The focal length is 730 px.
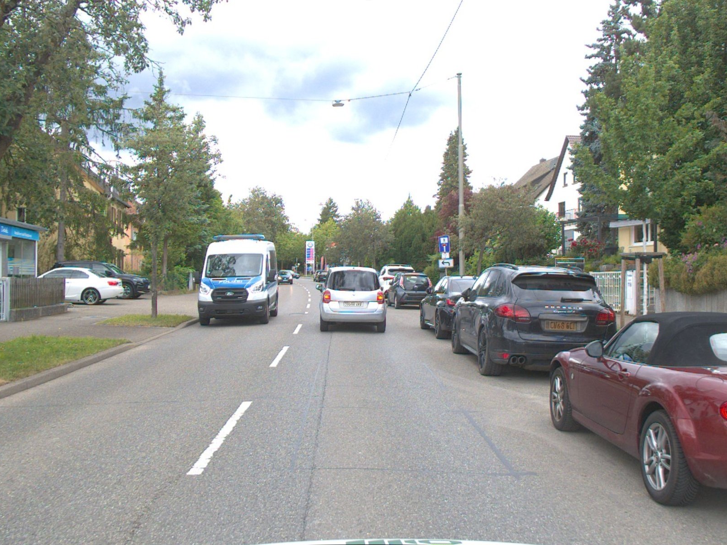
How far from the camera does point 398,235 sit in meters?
71.4

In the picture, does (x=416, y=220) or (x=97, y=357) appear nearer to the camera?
(x=97, y=357)

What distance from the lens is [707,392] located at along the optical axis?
4.71 metres

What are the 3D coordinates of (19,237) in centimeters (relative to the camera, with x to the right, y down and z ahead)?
(-1526, -147, 3254)

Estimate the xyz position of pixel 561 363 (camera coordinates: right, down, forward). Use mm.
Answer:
(2058, 896, 7619)

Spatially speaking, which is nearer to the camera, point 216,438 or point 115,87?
point 216,438

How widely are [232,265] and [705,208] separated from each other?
1380cm

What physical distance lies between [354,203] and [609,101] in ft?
204

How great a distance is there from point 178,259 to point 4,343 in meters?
34.0

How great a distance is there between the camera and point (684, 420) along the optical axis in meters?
4.85

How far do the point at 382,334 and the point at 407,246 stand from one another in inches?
1942

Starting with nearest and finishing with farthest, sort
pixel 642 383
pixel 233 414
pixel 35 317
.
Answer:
pixel 642 383 < pixel 233 414 < pixel 35 317

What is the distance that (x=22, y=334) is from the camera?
16.9 m

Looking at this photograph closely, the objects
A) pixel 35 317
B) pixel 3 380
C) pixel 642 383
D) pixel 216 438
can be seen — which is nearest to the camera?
pixel 642 383

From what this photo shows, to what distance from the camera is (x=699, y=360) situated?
4.87m

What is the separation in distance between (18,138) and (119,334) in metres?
7.62

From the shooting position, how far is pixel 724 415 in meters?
4.58

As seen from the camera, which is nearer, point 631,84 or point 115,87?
point 631,84

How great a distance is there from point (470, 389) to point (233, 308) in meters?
12.7

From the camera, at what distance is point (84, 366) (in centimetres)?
1227

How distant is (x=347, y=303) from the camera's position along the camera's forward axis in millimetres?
17483

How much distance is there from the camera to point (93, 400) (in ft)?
29.9

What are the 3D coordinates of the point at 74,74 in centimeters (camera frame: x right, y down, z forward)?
(-504, -329, 1279)
